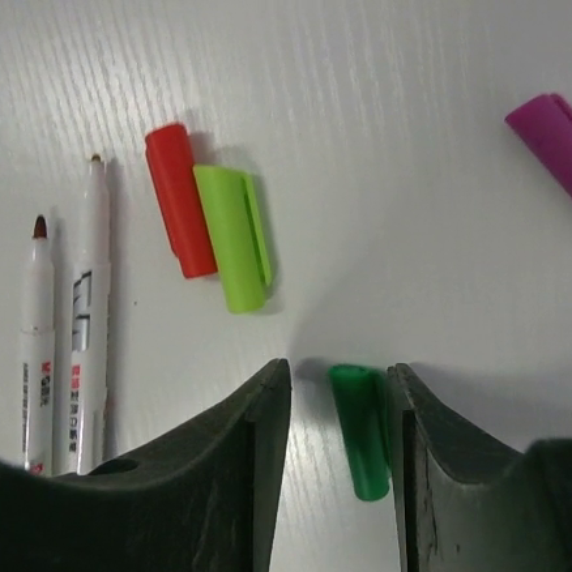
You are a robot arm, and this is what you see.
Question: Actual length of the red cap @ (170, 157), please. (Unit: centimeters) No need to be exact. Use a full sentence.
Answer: The longest measurement of the red cap @ (170, 157) is around 4 centimeters.

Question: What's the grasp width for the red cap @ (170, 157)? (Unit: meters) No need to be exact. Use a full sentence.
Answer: A gripper closing on the red cap @ (170, 157) needs an opening of about 0.01 meters.

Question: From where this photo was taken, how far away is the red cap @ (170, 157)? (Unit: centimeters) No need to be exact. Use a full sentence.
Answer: The estimated depth of the red cap @ (170, 157) from the camera is 14 centimeters.

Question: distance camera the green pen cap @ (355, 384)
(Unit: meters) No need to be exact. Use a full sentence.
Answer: The green pen cap @ (355, 384) is at a depth of 0.15 meters.

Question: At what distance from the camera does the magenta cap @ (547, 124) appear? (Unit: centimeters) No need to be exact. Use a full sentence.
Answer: Along the camera's viewing axis, the magenta cap @ (547, 124) is 12 centimeters out.

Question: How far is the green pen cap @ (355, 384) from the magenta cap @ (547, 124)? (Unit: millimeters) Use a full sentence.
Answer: The green pen cap @ (355, 384) and the magenta cap @ (547, 124) sit about 84 millimeters from each other.

